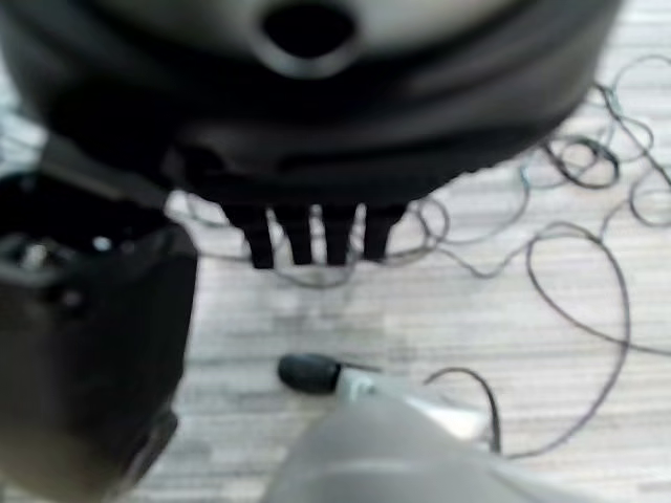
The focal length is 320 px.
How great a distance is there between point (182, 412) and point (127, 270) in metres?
0.565

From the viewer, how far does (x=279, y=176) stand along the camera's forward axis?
0.196 feet

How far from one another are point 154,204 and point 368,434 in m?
0.118

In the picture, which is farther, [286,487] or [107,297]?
[286,487]

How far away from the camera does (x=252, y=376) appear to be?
1.796 feet

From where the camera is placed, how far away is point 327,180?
60 millimetres

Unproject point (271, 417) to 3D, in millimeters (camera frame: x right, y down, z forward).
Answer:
(-101, 262, 529)

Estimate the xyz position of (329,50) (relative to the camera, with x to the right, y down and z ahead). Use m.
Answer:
(0.000, -0.028, 0.043)

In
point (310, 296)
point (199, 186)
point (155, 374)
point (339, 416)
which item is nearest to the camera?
point (199, 186)

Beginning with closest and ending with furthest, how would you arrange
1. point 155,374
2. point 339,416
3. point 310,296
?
1. point 155,374
2. point 339,416
3. point 310,296

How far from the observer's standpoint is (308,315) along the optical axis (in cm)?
57.0

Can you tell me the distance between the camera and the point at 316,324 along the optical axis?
0.565m

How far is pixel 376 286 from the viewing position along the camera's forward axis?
0.575 metres

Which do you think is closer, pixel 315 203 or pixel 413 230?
pixel 315 203

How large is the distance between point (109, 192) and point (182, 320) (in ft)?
0.152

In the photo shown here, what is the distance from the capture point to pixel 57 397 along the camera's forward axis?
0.073 meters

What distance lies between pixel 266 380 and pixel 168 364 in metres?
0.481

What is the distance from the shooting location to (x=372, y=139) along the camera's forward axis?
0.051 metres

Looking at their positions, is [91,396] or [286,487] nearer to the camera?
[91,396]

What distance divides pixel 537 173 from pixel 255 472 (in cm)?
73.7

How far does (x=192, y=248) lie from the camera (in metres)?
0.102

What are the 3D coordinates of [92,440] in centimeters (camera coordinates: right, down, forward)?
(-6.4, 4.8, 8.5)

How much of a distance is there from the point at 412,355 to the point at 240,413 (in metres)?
0.306
